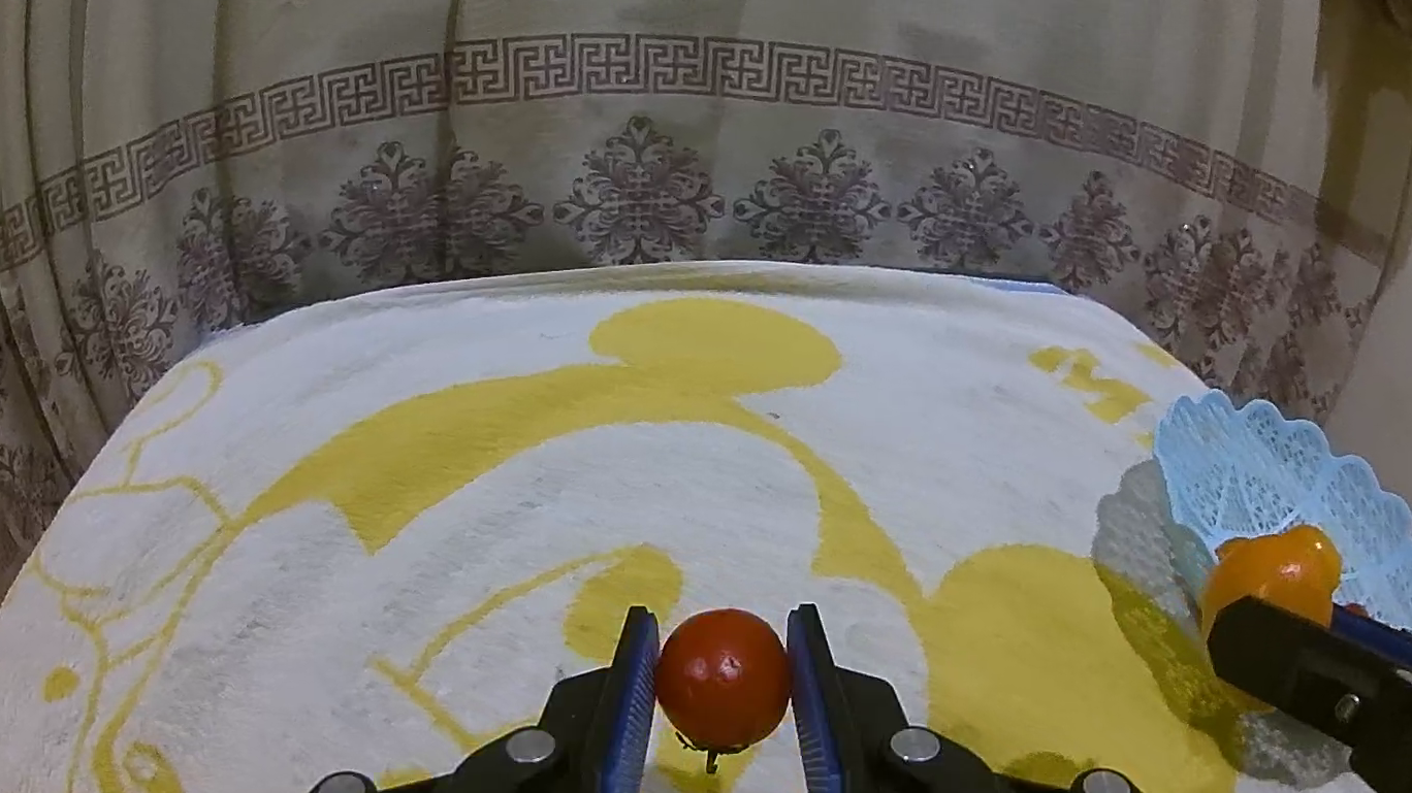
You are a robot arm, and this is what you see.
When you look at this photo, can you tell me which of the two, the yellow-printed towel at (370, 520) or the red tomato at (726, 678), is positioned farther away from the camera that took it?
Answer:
The yellow-printed towel
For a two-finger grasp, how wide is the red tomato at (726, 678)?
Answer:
~2.6 cm
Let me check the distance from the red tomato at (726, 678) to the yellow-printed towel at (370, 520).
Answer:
~20.3 cm
